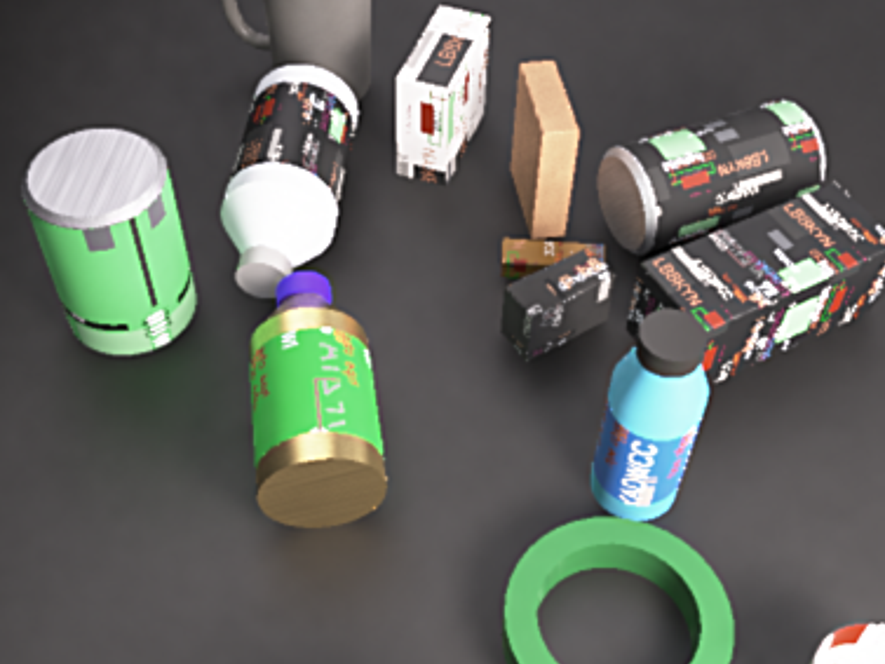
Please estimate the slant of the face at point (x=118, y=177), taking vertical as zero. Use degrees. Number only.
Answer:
90
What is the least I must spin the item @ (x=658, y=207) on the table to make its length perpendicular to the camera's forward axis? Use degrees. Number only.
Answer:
23
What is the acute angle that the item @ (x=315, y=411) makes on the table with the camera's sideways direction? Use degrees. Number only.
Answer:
82
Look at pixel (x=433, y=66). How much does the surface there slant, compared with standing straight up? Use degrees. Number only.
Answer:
90
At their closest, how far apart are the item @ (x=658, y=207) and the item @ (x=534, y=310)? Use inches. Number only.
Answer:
1.5
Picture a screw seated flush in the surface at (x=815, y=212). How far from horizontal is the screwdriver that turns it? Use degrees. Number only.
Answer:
90
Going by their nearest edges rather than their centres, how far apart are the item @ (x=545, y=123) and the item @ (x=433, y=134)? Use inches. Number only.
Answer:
1.3
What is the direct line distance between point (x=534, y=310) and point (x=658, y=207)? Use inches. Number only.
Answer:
4.0
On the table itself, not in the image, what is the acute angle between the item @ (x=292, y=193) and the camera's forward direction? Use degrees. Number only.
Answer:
4
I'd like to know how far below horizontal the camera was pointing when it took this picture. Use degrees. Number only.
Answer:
51
